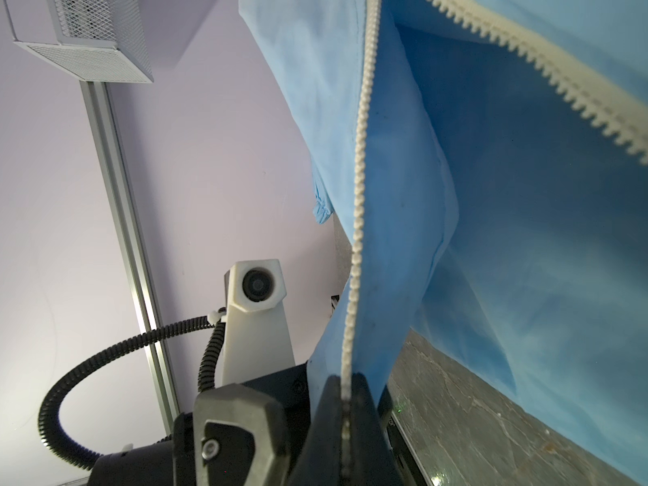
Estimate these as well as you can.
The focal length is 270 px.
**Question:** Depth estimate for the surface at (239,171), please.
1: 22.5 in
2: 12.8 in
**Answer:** 1: 22.5 in

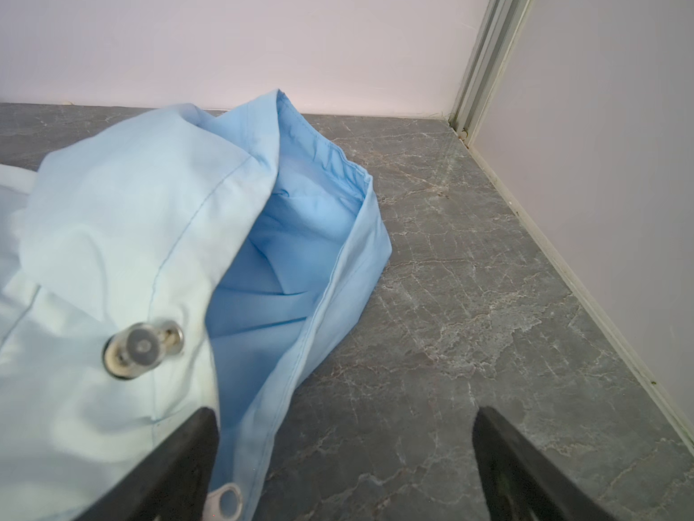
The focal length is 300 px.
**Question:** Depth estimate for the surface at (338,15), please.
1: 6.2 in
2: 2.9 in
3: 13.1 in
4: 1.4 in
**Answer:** 3: 13.1 in

